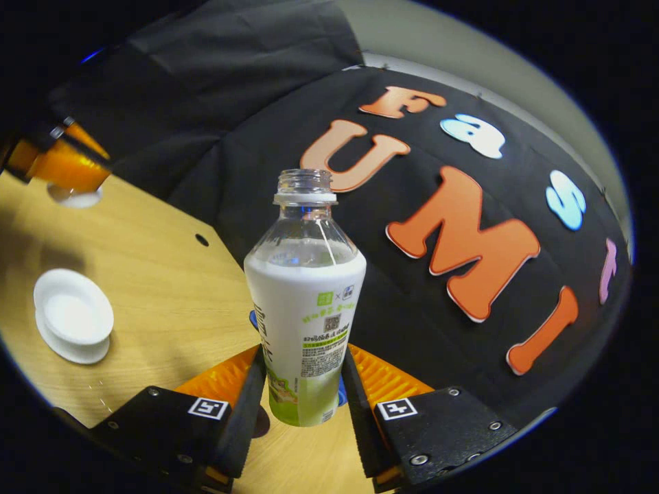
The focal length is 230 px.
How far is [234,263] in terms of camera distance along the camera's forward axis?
1.971 ft

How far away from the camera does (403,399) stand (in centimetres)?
6.5

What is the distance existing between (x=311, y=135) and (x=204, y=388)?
0.752 m

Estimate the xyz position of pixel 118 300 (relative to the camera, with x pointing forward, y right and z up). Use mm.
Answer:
(178, -274, -80)

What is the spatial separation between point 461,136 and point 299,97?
0.616 metres

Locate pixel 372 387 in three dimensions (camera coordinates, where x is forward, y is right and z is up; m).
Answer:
(0.084, 0.023, -0.076)

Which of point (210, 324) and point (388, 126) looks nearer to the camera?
point (210, 324)

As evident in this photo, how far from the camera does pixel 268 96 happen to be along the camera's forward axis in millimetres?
654

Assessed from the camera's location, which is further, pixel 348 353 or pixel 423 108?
pixel 423 108

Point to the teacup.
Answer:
(71,319)

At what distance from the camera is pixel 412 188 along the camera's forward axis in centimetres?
48.9

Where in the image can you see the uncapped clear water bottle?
(304,309)

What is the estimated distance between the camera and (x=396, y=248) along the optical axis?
1.512 feet

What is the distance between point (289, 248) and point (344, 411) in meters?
0.477

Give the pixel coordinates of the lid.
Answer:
(75, 199)

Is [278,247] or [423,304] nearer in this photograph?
[278,247]

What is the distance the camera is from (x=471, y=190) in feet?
1.465

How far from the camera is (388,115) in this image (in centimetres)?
60.7

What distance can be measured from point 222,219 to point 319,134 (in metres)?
0.452

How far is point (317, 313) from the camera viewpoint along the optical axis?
0.083m
